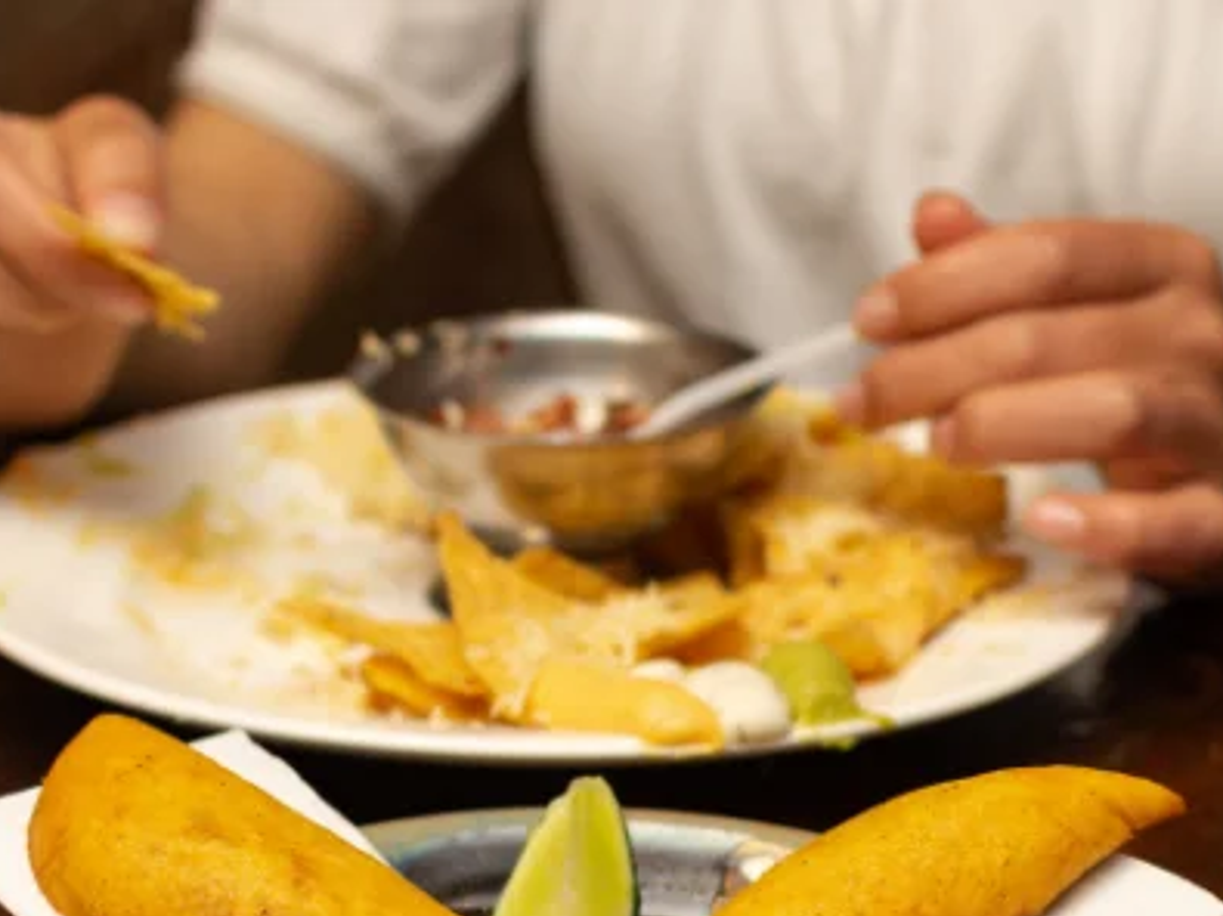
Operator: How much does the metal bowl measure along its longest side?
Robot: 0.098 m
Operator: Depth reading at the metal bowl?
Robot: 0.855 m
